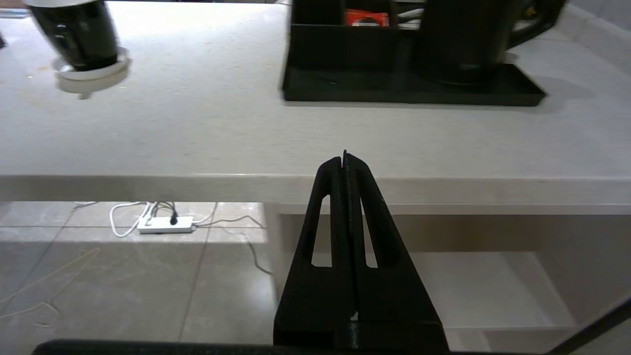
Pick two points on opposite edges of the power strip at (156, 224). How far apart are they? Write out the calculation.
Actual size ≈ 22.2 cm
Edge pixels: (137, 225), (192, 223)
Size in pixels = sqrt((192 - 137)^2 + (225 - 223)^2) = 55 px
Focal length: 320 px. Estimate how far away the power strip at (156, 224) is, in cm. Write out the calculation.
Depth = focal length * actual size / size in pixels = 320 * 22.2 / 55 = 129.2 cm
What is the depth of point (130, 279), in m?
1.131
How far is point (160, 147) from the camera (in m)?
0.323
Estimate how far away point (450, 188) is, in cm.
31.0
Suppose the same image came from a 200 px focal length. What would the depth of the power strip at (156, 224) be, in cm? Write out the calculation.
Depth = focal length * actual size / size in pixels = 200 * 22.2 / 55 = 80.7 cm
